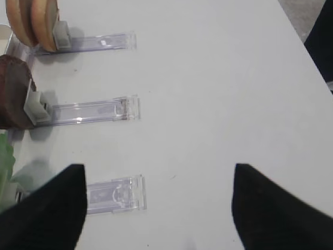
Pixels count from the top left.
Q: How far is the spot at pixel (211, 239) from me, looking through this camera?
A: roughly 30.3 cm
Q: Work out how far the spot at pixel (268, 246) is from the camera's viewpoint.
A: roughly 9.0 cm
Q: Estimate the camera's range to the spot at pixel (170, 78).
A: roughly 44.1 cm
